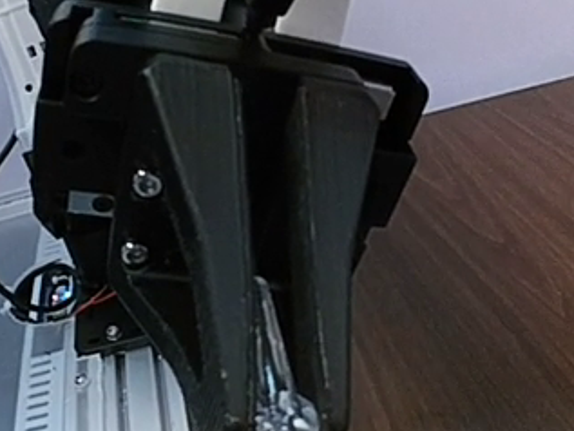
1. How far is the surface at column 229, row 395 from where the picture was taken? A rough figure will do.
4 inches.
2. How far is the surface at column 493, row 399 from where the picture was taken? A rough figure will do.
14 inches.
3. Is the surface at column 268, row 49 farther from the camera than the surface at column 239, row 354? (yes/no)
Yes.
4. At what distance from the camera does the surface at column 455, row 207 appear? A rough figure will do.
21 inches.
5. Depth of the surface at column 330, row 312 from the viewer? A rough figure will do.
4 inches.
